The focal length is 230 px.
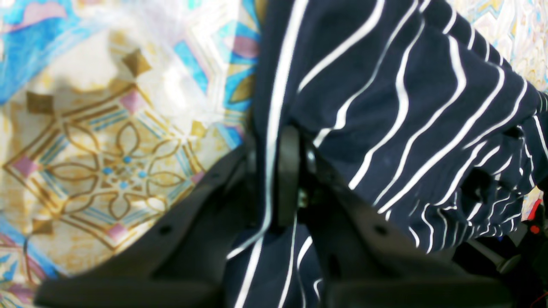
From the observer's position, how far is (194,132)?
107 mm

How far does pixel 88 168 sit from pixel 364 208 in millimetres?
107

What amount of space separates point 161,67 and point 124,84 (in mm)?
15

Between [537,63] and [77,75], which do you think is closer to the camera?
[77,75]

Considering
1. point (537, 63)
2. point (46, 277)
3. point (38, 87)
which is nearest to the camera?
point (38, 87)

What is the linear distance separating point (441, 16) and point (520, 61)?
16.1cm

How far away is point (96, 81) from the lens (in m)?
0.084

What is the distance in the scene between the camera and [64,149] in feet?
0.289

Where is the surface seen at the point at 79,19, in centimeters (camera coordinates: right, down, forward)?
(-6.6, -4.5, 7.5)

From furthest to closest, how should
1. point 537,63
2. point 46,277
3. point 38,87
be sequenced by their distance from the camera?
point 537,63 → point 46,277 → point 38,87

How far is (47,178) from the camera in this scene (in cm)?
8.9

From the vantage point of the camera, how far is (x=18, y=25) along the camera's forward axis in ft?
0.228

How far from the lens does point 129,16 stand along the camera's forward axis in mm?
81

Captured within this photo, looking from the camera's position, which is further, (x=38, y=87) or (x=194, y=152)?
(x=194, y=152)

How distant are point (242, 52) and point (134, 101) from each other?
1.92 inches

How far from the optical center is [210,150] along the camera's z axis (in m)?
0.115

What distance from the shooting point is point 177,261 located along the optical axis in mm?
55

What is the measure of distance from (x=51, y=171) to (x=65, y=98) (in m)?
0.030

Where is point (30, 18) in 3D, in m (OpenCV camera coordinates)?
(-0.077, -0.043, 0.070)

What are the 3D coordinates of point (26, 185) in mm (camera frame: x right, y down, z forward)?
(-97, 11, 88)

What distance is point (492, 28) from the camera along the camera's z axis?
0.583 ft

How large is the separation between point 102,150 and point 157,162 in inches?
0.82

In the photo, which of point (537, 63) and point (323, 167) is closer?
point (323, 167)
